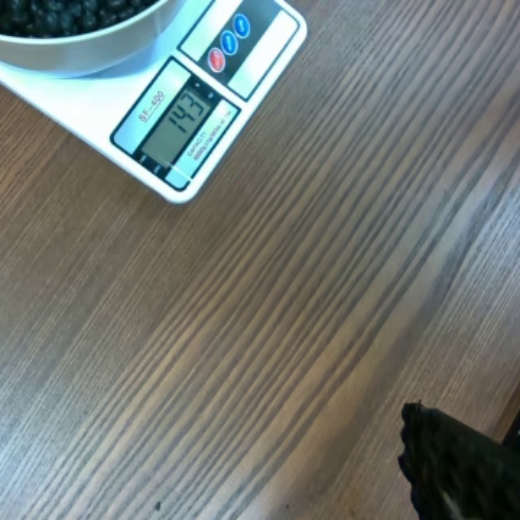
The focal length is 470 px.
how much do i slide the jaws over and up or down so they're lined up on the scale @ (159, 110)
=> 2.2 centimetres to the left; 2.9 centimetres up.
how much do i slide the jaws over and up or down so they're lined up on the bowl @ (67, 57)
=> 5.9 centimetres to the left; 6.2 centimetres up.
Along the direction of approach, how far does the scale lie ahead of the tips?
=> 22.6 centimetres.
